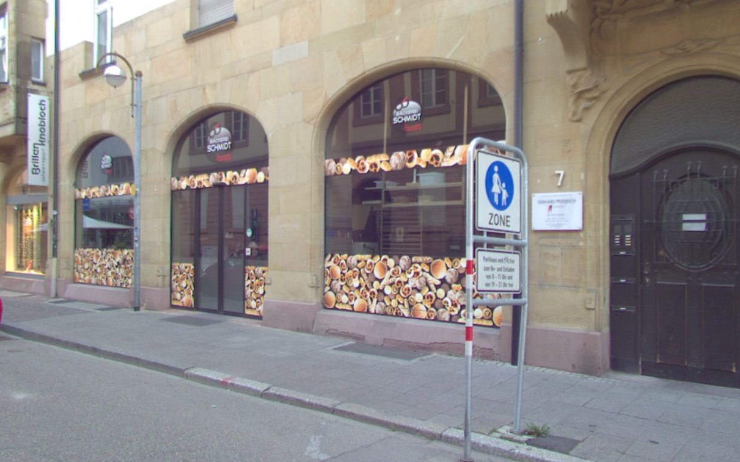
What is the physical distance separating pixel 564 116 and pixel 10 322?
382 inches

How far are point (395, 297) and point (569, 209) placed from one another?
2.67 m

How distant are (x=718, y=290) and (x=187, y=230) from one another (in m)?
9.25

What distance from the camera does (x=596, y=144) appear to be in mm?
6605

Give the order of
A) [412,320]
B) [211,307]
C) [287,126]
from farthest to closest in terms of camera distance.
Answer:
[211,307] > [287,126] > [412,320]

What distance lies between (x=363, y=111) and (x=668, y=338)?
20.9ft

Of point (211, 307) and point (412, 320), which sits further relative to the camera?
point (211, 307)

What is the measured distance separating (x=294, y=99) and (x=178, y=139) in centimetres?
338

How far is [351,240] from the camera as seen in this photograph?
965 centimetres

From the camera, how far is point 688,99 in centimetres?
941

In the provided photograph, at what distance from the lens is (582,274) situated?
663 cm

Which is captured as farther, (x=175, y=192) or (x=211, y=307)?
(x=175, y=192)

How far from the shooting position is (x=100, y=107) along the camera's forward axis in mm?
13025

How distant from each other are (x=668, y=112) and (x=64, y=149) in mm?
12665

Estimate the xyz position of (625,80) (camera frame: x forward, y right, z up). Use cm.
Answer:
(638, 259, 149)

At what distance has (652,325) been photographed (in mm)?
6463

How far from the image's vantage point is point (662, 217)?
21.2 feet

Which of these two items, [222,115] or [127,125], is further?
[127,125]

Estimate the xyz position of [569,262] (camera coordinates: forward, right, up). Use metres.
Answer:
(6.72, 2.13, -0.33)

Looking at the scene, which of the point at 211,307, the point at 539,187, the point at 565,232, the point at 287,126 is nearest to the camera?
the point at 565,232

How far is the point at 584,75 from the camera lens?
6545 millimetres

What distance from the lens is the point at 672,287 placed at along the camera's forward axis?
6.37 metres

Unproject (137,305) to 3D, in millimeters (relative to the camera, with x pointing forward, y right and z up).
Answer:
(11637, -4550, -1409)
